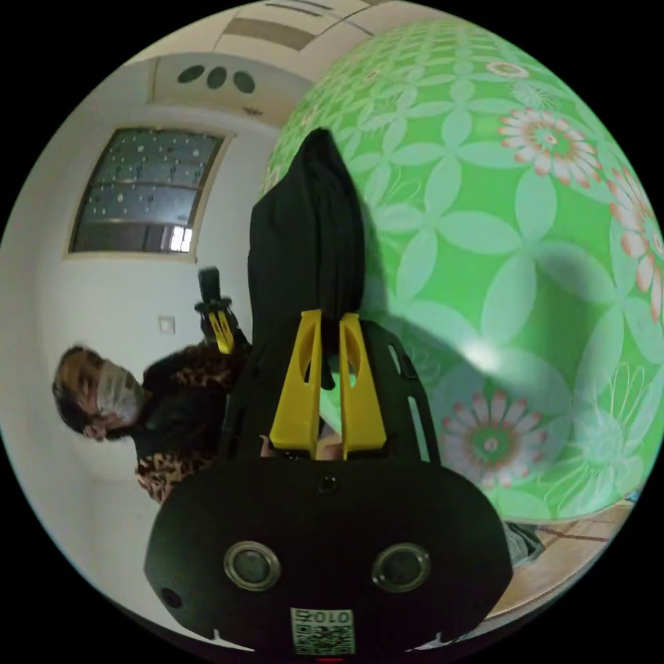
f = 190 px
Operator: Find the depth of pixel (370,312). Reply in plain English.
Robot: Measured from the camera, pixel (370,312) is 20cm away.
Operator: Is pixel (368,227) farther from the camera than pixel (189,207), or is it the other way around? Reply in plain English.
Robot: Of pixel (368,227) and pixel (189,207), the camera is farther from pixel (189,207).
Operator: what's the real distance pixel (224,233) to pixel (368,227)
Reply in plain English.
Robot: Pixel (224,233) and pixel (368,227) are 206cm apart.
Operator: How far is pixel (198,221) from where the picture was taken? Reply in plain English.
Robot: From where the picture was taken, pixel (198,221) is about 143cm away.
